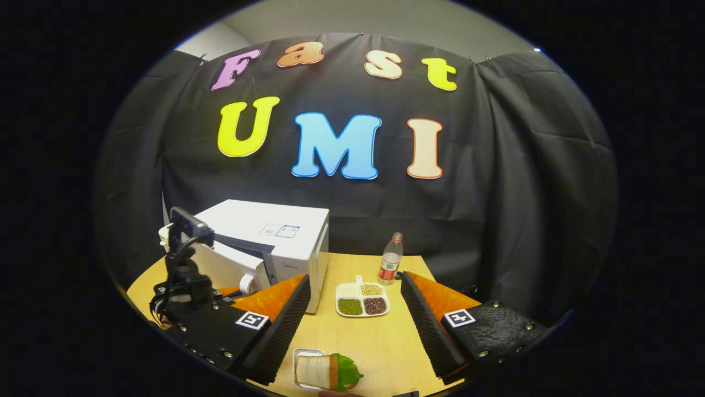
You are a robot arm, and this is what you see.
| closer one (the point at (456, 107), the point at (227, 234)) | The point at (227, 234). |
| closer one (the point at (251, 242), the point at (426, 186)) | The point at (251, 242). |
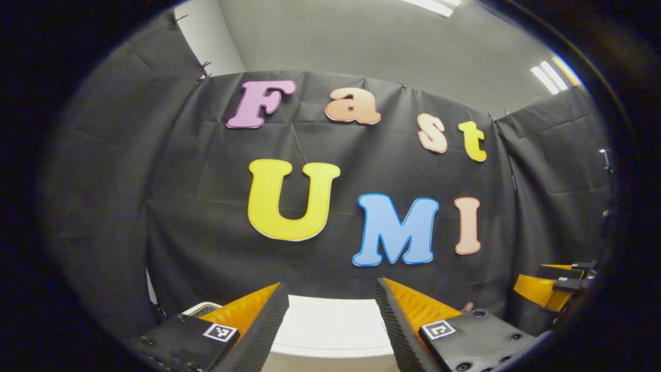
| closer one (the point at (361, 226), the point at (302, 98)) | The point at (361, 226). |
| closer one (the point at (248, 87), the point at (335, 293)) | The point at (335, 293). |
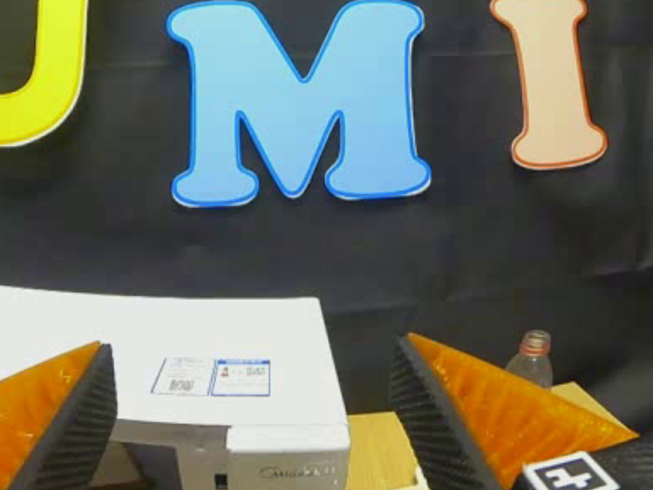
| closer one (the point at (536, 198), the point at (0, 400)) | The point at (0, 400). |
